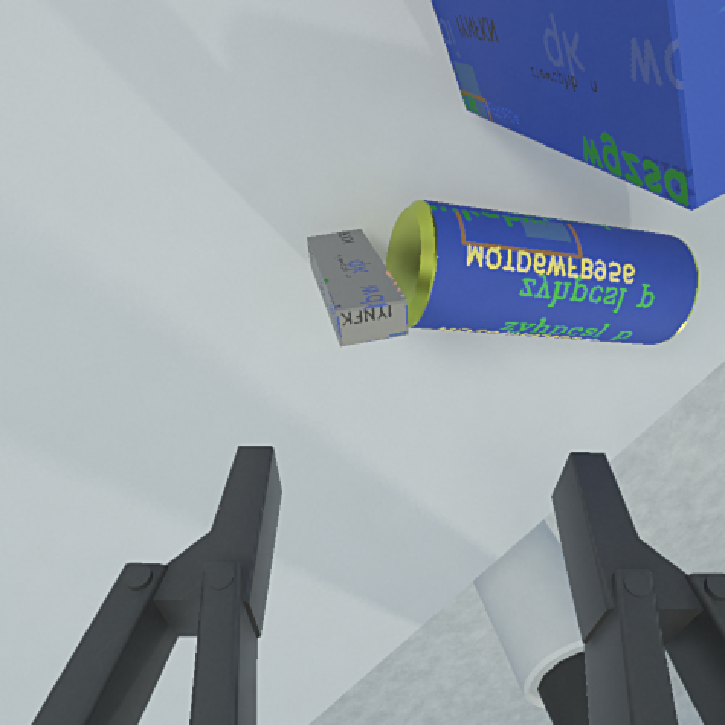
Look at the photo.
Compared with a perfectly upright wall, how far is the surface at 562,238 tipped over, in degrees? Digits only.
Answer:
30
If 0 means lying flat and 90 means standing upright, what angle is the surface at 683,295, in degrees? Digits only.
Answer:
17
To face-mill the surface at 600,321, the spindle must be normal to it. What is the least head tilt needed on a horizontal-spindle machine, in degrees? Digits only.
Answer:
72
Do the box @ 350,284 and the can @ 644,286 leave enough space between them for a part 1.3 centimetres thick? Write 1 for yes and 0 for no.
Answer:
0
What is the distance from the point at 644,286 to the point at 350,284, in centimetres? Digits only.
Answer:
13.0
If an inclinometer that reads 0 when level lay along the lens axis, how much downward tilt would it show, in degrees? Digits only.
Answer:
57
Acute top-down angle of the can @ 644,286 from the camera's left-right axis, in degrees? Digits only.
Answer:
10
